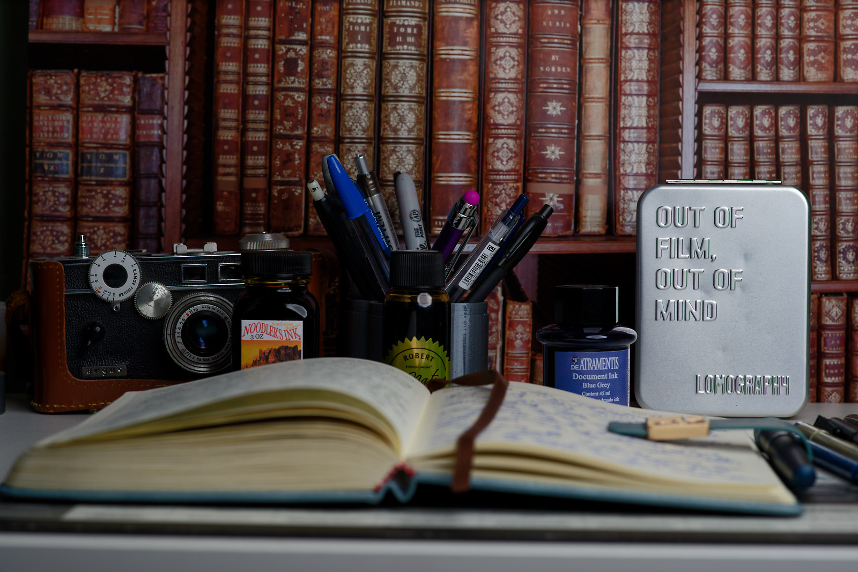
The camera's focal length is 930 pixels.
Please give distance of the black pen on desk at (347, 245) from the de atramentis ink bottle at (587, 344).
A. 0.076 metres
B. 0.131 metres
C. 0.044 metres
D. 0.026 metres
B. 0.131 metres
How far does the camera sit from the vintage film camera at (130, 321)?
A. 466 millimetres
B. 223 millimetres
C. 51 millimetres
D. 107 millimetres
A. 466 millimetres
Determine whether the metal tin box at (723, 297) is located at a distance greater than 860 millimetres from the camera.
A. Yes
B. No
B. No
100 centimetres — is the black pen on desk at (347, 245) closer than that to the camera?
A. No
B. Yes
B. Yes
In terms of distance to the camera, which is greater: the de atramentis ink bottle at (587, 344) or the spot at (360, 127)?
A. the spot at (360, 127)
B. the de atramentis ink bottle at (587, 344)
A. the spot at (360, 127)
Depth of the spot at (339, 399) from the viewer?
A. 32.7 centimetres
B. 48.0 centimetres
A. 32.7 centimetres
